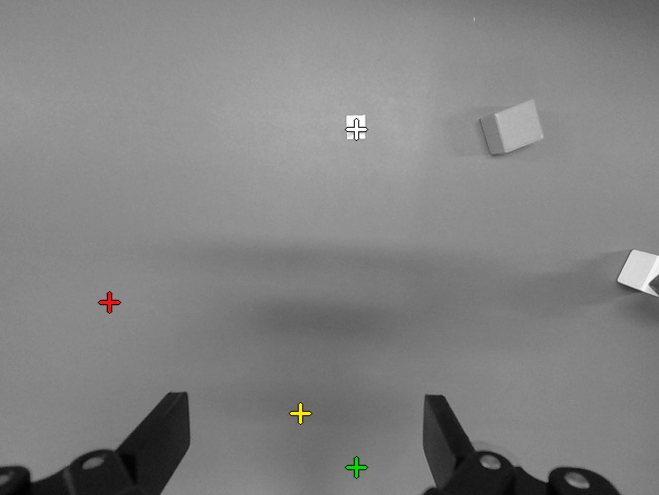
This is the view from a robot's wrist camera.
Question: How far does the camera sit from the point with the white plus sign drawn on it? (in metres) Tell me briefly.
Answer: 0.520 meters from the camera.

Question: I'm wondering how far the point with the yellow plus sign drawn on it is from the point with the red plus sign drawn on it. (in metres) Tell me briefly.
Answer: Estimated: 0.321 meters.

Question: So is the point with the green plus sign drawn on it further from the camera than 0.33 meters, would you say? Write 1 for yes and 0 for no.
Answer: 1

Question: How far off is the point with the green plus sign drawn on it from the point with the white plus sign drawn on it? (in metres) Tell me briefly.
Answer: The distance is about 0.508 meters.

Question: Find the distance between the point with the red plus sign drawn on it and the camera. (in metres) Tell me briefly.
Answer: Estimated at 0.565 meters.

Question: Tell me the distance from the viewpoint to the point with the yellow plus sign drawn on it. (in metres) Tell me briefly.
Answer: Estimated at 0.602 meters.

